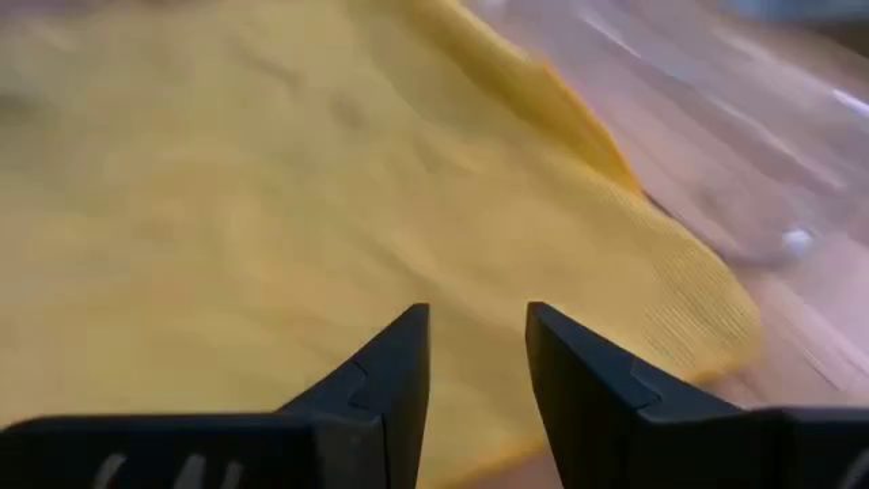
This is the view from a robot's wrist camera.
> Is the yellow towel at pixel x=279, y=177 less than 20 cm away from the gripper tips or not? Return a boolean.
True
